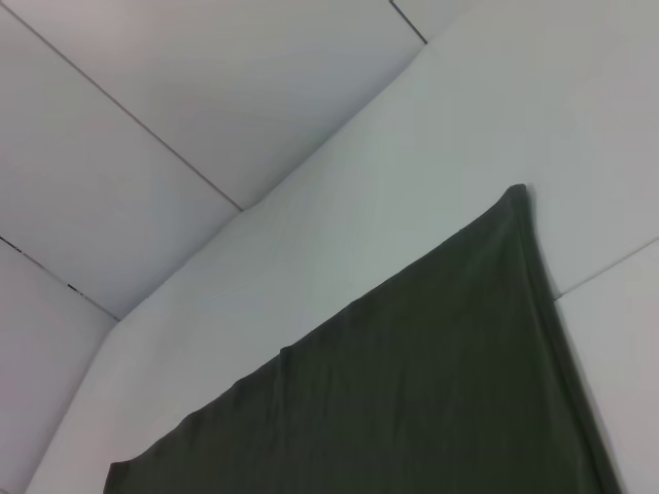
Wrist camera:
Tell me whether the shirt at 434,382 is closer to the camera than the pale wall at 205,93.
yes
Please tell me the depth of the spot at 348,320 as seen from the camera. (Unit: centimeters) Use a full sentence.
From where the picture was taken, the spot at 348,320 is about 51.9 cm away.
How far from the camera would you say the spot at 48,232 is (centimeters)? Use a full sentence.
The camera is separated from the spot at 48,232 by 114.8 cm.
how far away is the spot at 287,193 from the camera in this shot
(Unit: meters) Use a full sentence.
The estimated depth of the spot at 287,193 from the camera is 0.920 m.
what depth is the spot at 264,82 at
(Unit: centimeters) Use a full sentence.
From the lens, the spot at 264,82 is about 92.0 cm away.
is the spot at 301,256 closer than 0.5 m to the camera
no
